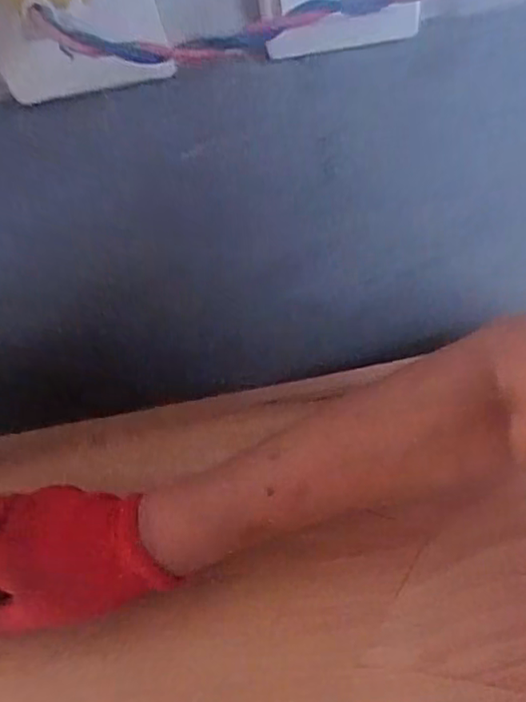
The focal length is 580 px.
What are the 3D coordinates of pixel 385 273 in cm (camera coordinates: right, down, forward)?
(12.0, -6.8, 56.0)

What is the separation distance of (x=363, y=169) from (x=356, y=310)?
0.152m

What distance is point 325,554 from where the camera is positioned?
0.390 meters

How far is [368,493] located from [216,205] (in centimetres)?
25.2

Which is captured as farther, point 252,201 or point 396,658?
point 252,201

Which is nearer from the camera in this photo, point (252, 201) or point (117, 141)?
point (117, 141)

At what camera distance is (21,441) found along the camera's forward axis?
52.7 centimetres

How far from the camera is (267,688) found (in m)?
0.342

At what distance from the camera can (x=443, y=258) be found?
55.2 cm

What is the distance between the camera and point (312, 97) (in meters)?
0.405

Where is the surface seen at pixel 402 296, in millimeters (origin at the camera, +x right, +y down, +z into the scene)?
(141, -49, 580)

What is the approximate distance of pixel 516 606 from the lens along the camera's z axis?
350mm

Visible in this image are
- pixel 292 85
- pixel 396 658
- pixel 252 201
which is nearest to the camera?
pixel 396 658

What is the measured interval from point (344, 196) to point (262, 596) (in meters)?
0.313

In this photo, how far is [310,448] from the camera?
0.344 metres

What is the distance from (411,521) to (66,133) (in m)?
0.330

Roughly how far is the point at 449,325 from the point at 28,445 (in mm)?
413

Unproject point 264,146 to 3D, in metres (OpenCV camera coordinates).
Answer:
(0.007, -0.131, 0.435)

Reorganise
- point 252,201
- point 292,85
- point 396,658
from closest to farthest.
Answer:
point 396,658 < point 292,85 < point 252,201

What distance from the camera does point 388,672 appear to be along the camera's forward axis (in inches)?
13.13

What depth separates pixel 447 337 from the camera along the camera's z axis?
61.9 cm

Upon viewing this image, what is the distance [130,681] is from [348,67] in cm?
40.4
